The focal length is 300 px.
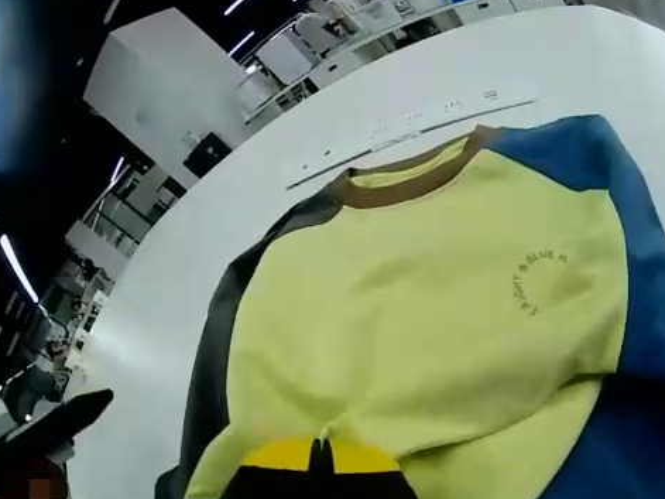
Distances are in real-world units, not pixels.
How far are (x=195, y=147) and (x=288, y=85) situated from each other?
3.227 feet

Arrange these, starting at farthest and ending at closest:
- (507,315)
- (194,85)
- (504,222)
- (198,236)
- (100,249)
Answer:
(100,249) > (194,85) > (198,236) > (504,222) > (507,315)

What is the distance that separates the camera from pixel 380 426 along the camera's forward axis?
95 millimetres

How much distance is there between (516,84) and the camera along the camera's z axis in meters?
0.221

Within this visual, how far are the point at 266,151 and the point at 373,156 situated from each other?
1.327ft

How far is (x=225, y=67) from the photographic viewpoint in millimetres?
2589

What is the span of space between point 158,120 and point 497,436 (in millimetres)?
3188

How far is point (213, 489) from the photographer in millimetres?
77

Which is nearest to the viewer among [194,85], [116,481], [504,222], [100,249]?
[504,222]

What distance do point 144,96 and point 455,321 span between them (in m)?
3.160

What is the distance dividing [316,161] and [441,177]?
20.8cm

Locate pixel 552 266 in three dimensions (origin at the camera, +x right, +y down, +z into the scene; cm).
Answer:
(9.1, 0.3, 9.9)

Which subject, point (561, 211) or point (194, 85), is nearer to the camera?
point (561, 211)

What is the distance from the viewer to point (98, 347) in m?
0.661

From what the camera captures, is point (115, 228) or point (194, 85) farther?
point (115, 228)

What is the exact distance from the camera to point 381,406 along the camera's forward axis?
9.9 cm

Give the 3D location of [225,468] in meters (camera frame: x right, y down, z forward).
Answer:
(-0.040, 0.081, 0.084)

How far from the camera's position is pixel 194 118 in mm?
2324

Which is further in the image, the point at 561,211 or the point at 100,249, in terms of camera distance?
the point at 100,249

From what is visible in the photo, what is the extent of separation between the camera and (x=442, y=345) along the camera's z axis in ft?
0.351

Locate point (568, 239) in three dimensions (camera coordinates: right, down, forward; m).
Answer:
(0.103, -0.009, 0.101)

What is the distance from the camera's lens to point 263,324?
0.467ft

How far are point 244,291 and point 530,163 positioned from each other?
0.190m
